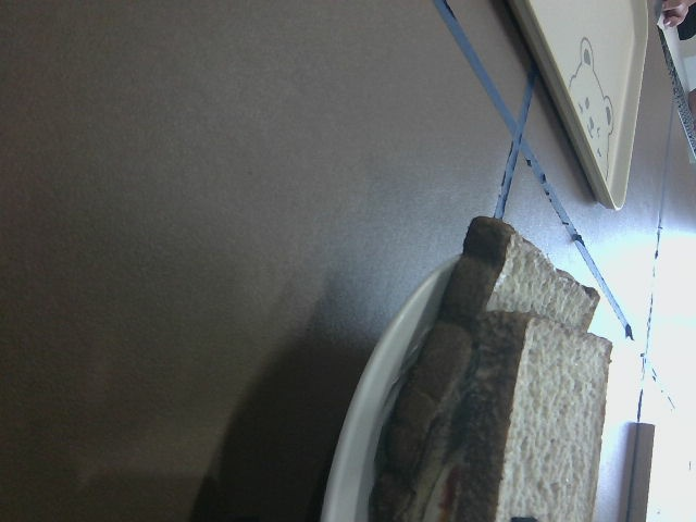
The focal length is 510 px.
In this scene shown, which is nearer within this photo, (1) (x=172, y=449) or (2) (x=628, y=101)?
(1) (x=172, y=449)

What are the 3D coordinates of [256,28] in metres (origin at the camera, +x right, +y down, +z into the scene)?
(-0.027, -0.070, 0.150)

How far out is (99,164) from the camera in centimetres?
11.6

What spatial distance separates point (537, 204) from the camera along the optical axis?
322 mm

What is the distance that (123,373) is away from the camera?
12.2cm

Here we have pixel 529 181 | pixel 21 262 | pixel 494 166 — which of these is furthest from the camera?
pixel 529 181

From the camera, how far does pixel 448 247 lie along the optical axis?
9.41 inches

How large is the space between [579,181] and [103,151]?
0.355m

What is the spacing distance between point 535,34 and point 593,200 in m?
0.166

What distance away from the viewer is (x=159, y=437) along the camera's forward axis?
12.9 centimetres

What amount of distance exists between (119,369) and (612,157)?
1.489 ft

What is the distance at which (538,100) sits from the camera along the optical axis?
0.322m

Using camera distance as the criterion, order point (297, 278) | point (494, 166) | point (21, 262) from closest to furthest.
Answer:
point (21, 262) < point (297, 278) < point (494, 166)

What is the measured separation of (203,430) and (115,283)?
0.157ft

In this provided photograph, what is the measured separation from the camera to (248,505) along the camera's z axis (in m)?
0.150

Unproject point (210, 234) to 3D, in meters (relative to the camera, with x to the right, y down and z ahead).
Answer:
(-0.038, -0.008, 0.139)

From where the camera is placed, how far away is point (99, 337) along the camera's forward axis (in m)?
0.117

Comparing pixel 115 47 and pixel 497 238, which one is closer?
pixel 115 47

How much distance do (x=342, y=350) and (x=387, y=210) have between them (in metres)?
0.059

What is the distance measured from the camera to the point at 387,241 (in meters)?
0.201

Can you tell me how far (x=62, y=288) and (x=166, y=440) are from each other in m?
0.048

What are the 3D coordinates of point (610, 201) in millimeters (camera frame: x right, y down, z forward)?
(216, -51, 416)
